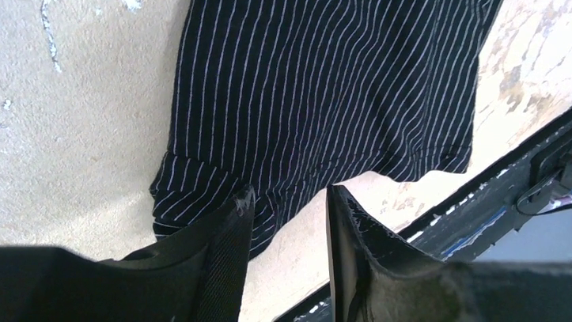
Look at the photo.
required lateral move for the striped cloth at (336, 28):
Right
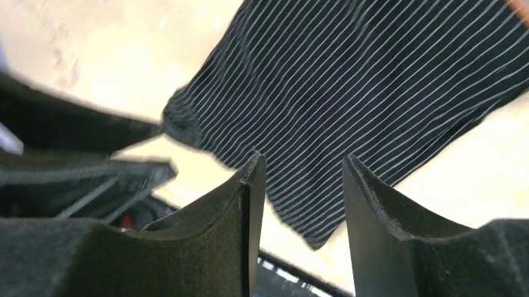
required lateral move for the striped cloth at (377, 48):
Right
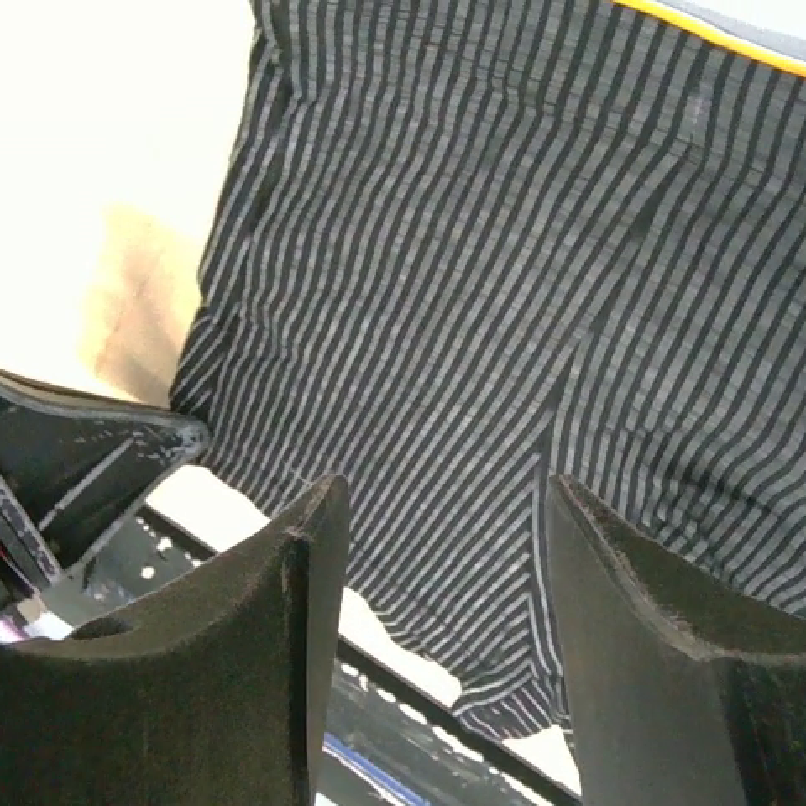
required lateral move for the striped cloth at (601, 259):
Right
